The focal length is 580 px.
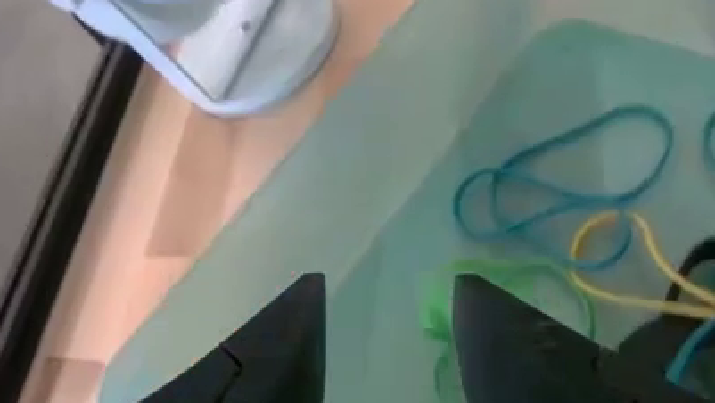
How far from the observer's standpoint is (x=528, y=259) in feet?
0.71

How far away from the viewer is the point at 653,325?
188 mm

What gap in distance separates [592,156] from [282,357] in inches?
7.47

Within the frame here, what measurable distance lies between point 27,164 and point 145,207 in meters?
1.72

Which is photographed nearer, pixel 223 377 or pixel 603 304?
pixel 223 377

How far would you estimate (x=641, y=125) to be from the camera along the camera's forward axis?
22.6 centimetres

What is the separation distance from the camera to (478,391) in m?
0.09

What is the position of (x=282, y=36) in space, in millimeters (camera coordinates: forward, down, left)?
(318, -91, 42)

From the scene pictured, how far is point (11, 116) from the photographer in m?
1.91

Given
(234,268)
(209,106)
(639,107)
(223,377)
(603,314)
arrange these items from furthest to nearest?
(209,106) → (234,268) → (639,107) → (603,314) → (223,377)

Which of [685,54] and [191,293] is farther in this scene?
[191,293]

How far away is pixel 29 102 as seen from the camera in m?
1.91

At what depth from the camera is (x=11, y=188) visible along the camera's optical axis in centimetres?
173.2

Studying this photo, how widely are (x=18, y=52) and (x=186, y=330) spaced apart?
88.83 inches

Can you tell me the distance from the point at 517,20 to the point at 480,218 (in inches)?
4.08

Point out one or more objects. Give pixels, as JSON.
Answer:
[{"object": "green rubber band", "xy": [441, 305]}]

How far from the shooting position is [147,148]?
0.33m

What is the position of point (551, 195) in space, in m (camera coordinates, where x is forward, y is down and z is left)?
(0.226, -0.002, -0.075)
